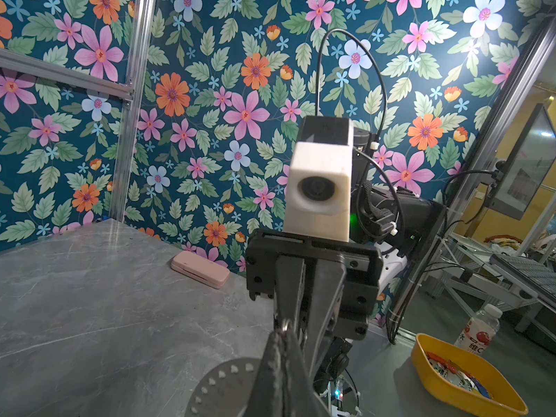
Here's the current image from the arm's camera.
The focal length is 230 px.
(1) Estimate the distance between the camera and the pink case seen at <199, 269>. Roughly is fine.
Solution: 69 cm
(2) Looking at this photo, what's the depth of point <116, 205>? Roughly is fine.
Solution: 85 cm
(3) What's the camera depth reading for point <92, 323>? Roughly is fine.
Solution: 47 cm
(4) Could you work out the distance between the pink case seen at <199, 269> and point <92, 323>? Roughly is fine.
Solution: 26 cm
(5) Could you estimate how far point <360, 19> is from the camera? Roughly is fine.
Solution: 61 cm
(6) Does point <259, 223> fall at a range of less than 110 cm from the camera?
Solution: yes
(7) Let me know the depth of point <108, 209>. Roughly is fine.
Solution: 85 cm
